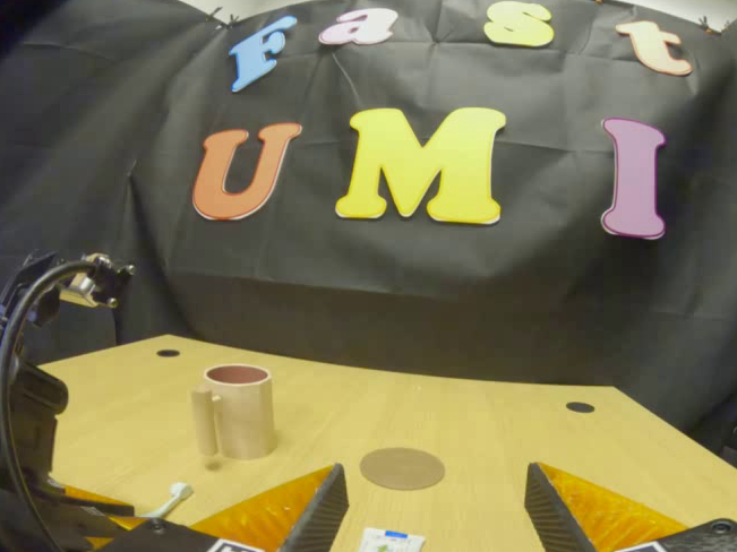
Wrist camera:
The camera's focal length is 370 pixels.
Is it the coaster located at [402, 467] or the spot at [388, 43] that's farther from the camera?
spot at [388, 43]
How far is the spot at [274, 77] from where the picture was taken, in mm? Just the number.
996
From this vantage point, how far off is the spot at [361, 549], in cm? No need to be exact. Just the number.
21
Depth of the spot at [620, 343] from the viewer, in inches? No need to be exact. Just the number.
24
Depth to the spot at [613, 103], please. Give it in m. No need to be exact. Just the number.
0.63
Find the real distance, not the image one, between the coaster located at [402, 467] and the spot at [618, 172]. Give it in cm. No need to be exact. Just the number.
73
